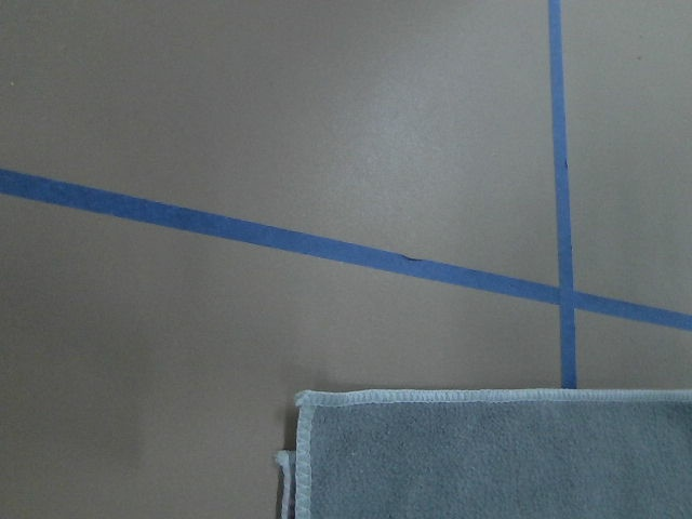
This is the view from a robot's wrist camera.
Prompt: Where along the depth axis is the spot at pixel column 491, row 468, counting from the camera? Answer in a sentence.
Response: It's roughly 23.4 cm from the lens.

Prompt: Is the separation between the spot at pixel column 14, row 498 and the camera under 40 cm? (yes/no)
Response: Yes

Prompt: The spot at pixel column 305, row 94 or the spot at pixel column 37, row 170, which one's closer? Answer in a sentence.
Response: The spot at pixel column 37, row 170 sits closer.

